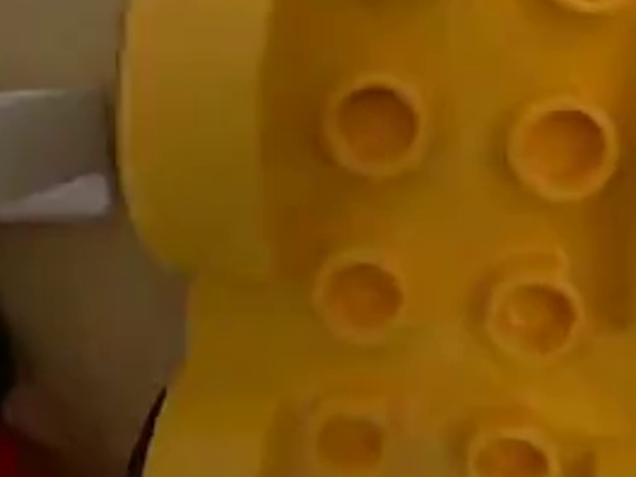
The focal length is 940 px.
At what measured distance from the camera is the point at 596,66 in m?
0.079

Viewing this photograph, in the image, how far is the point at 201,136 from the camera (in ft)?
0.264

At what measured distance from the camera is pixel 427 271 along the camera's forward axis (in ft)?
0.286

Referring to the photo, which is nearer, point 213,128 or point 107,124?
point 213,128

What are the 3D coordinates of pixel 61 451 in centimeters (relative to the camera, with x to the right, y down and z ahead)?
(-3.5, 2.9, 13.4)

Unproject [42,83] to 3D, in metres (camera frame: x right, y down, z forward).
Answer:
(-0.032, -0.018, 0.114)

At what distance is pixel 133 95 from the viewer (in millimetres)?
80

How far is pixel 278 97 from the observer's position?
0.082 metres

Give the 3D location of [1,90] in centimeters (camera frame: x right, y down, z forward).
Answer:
(-3.7, -1.7, 11.6)

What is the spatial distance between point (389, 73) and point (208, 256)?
0.076 feet

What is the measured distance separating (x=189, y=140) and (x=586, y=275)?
0.037 metres

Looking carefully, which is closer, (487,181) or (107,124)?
(487,181)

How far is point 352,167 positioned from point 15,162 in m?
0.036

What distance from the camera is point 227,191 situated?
0.270 ft

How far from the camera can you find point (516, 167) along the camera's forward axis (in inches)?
3.15

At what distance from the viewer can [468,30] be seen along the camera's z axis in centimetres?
8.0

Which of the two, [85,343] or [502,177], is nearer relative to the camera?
[502,177]

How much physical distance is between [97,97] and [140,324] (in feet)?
0.097

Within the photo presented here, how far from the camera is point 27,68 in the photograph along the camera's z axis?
4.50 inches

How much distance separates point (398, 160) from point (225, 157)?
15 millimetres

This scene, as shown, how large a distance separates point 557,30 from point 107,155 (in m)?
0.058
